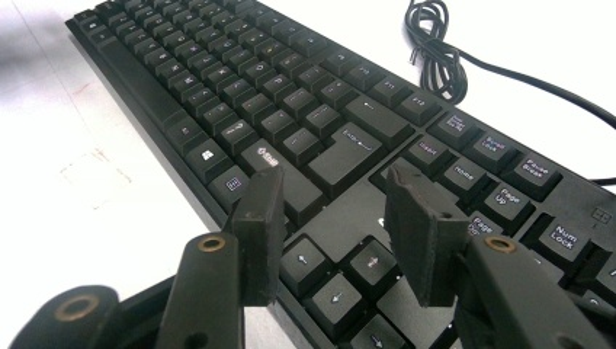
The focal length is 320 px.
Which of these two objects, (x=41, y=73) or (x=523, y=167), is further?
(x=41, y=73)

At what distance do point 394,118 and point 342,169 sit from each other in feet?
0.133

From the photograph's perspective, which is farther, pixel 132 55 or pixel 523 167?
pixel 132 55

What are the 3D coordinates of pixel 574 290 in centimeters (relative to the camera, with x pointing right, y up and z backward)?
(9.3, -4.0, -10.9)

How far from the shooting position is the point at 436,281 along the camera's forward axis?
2.94 inches

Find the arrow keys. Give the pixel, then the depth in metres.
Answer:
[337, 297], 0.112 metres

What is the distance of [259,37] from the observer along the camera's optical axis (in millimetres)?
212

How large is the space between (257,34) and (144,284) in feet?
0.545

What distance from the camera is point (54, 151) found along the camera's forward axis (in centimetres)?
19.3

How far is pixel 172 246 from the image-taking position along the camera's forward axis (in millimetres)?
149

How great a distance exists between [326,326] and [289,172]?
6.6 centimetres

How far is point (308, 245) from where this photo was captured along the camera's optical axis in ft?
0.408

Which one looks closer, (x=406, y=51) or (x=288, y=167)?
(x=288, y=167)

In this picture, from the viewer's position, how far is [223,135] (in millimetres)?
162

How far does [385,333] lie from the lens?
0.341ft

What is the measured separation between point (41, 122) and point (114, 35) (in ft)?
0.278

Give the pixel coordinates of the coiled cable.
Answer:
(436, 58)

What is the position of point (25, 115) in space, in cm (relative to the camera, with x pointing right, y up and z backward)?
(-19.5, 4.0, -21.7)

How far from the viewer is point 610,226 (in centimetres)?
11.9
